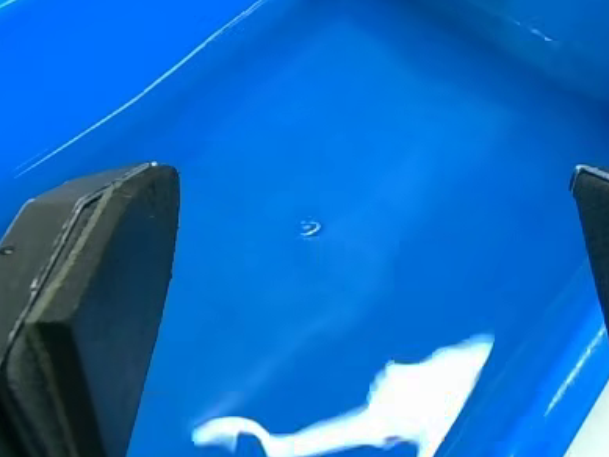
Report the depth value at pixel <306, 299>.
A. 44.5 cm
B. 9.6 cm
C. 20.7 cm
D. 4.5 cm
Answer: C
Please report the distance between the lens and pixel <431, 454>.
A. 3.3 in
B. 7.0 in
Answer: B
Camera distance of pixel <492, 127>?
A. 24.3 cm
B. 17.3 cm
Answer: A
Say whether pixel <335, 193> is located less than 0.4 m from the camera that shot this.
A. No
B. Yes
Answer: B
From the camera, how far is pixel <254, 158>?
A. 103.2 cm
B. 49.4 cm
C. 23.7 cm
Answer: C
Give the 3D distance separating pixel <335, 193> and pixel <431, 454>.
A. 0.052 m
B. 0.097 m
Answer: B
